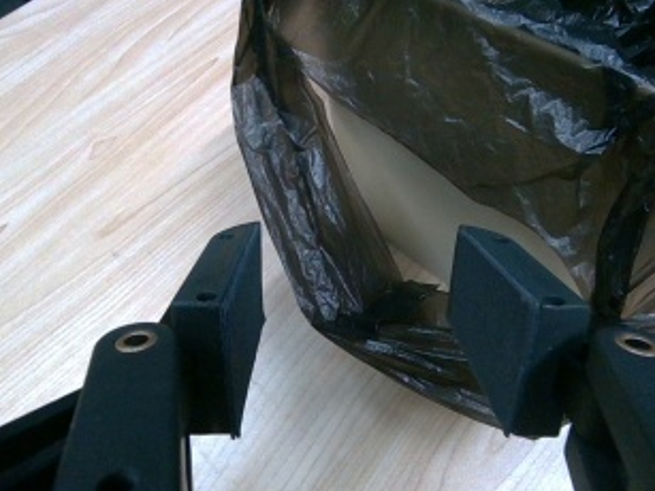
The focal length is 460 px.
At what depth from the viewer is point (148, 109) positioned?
0.310 metres

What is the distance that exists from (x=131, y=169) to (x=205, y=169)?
1.91 inches

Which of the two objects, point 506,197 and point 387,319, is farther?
point 387,319

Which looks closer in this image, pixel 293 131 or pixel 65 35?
pixel 293 131

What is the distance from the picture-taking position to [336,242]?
172 millimetres

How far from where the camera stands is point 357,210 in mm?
177

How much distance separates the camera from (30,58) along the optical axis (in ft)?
1.140

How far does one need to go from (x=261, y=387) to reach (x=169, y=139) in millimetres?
171

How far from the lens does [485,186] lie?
122 mm

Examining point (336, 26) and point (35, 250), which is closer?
point (336, 26)

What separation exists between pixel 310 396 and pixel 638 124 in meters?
0.164

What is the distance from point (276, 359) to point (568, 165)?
0.509 ft

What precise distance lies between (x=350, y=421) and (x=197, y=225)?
13.5 centimetres

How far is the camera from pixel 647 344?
7.0 cm

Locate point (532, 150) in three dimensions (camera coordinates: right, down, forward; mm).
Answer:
(50, -23, 115)

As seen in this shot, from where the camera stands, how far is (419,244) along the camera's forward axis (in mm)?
219

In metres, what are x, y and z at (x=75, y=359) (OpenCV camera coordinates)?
(-0.126, 0.057, 0.227)

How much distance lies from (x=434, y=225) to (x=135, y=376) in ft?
0.508

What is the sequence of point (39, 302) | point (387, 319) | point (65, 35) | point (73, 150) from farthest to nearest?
point (65, 35) → point (73, 150) → point (39, 302) → point (387, 319)

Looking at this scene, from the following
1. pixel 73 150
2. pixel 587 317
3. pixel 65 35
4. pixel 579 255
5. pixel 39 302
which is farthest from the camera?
pixel 65 35

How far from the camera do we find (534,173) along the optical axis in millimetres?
117

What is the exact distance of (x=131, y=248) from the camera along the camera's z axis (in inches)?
10.11

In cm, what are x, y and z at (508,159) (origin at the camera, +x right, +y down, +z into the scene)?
(4.6, -2.2, 12.0)
